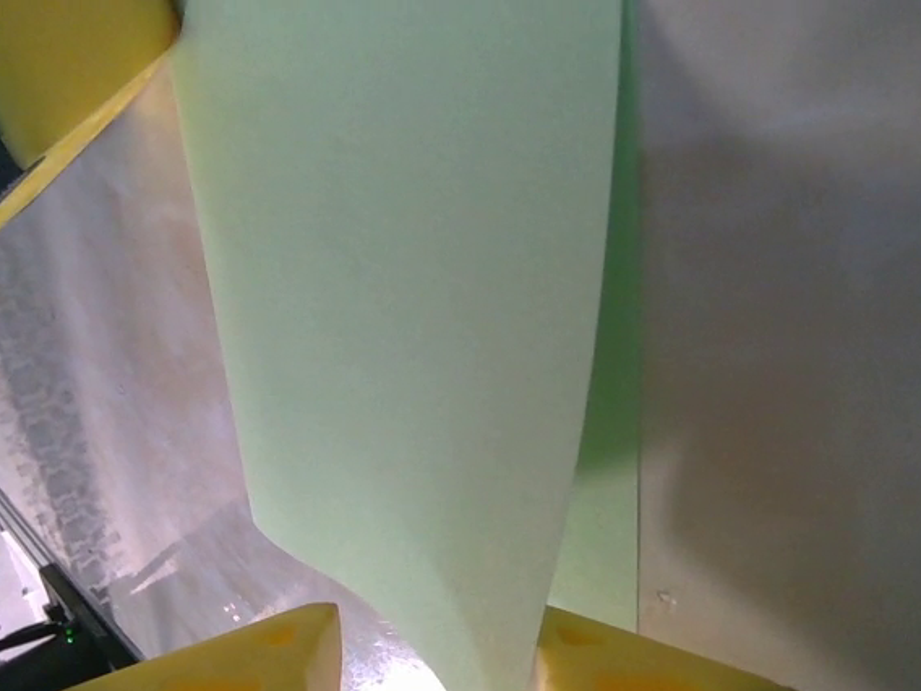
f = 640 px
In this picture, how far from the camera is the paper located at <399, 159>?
92 millimeters.

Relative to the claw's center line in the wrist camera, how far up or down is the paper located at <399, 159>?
Up by 63 millimeters.

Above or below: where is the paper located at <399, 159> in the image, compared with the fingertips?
Above.

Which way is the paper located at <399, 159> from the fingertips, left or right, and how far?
Left by 4 millimeters.

